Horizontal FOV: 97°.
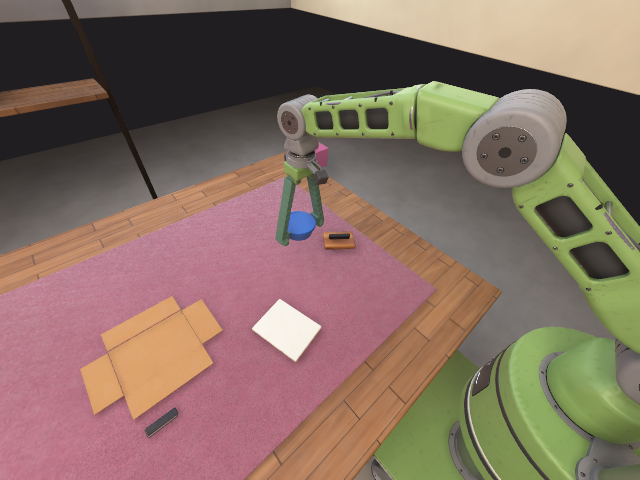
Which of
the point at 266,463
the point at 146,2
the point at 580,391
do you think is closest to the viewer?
the point at 580,391

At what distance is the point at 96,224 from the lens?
1.214 meters

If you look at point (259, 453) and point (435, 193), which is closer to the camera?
point (259, 453)

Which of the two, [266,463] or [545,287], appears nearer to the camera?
[266,463]

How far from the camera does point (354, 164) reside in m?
3.094

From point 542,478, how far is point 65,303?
133.9 centimetres

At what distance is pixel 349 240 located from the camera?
1.188 m

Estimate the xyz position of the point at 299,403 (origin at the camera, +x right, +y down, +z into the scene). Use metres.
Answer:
(-0.056, 0.448, 0.773)

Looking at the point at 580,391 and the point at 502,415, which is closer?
the point at 580,391

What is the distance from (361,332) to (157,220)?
99.6 cm

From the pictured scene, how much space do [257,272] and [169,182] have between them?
210.7cm

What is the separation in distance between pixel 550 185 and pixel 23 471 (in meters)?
1.176

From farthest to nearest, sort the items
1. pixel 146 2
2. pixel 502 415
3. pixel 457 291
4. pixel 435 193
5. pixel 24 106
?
pixel 435 193, pixel 146 2, pixel 24 106, pixel 457 291, pixel 502 415

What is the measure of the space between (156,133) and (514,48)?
350.5cm

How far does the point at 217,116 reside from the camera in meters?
3.752

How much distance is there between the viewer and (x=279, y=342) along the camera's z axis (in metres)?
0.876

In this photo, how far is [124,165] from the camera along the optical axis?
283.5 centimetres

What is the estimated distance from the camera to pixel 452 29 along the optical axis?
4.643 ft

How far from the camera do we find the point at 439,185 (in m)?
2.899

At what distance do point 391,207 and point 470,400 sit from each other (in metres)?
2.044

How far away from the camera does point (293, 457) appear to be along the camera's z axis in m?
0.696

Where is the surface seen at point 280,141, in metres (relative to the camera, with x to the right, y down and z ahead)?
(-0.471, -1.174, 3.366)

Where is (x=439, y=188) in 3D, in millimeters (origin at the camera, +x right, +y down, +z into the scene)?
(1211, -522, 2861)
